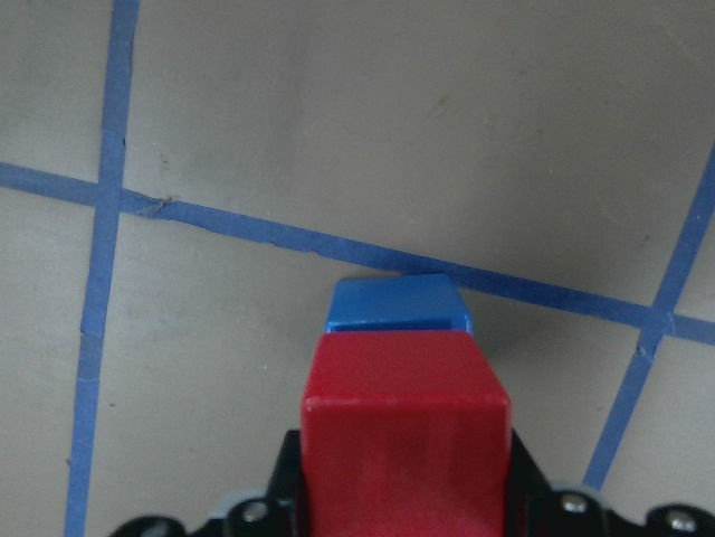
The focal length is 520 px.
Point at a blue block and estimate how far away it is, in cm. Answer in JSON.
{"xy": [397, 305], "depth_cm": 18.5}
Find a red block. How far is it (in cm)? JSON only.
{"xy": [408, 425], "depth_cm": 12.5}
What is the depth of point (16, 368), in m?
0.23
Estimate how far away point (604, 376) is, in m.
0.23
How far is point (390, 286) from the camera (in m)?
0.21
